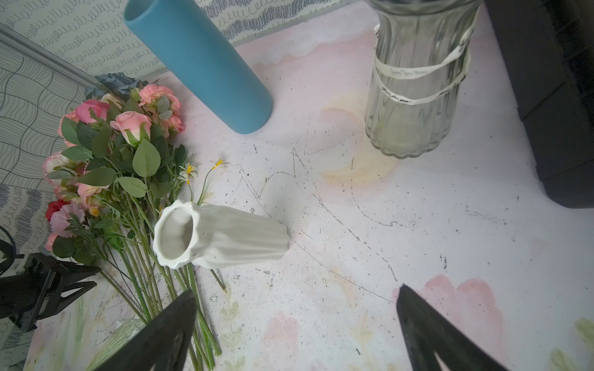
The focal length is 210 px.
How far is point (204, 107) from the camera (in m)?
0.475
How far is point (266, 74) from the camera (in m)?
0.429
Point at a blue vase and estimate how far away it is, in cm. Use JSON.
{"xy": [172, 25], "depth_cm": 22.6}
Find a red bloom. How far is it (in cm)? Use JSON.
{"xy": [54, 206], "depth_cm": 50.1}
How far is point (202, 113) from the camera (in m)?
0.471
